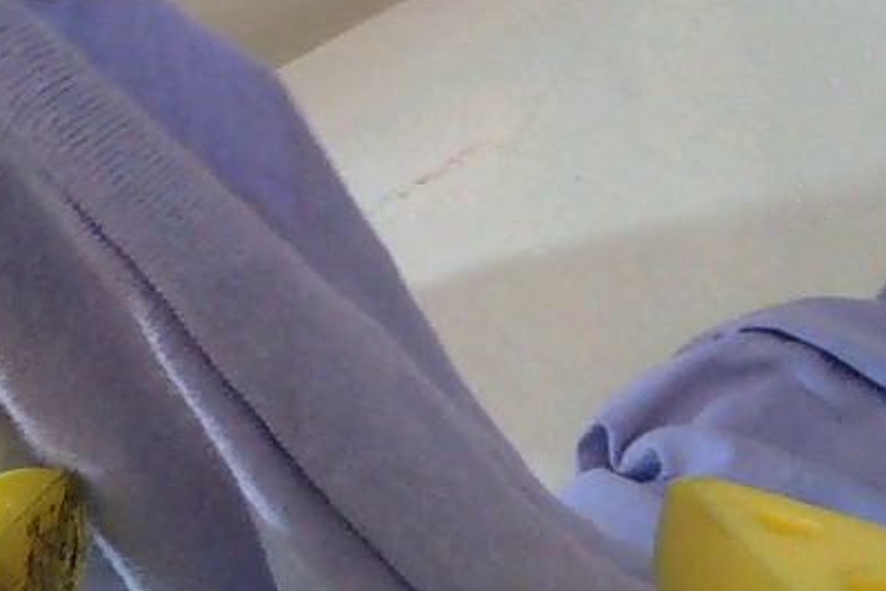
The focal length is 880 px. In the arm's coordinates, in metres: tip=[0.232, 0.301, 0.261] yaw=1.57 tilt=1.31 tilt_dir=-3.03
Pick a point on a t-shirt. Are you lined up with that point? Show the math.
T-shirt: at (96, 225)
Spot straight below the gripper: (370, 514)
Gap right in the image ≈ -0.007 m
Gap up in the image ≈ 0.005 m
Image right, in the arm's axes = (cos(yaw), sin(yaw)) = (cos(1.57), sin(1.57)) = (0.001, 1.000)
Image up, in the arm's axes = (-sin(yaw), cos(yaw)) = (-1.000, 0.001)
Move = gap right × image right + gap up × image up = -0.007 × (0.001, 1.000) + 0.005 × (-1.000, 0.001) = (-0.005, -0.007) m
New position = tip + move = (0.232, 0.301) + (-0.005, -0.007) = (0.227, 0.294) m
Length of the move = √((-0.005)² + (-0.007)²) = 0.009 m
Lined up (within 0.02 m)? 0.009 < 0.02, so yes
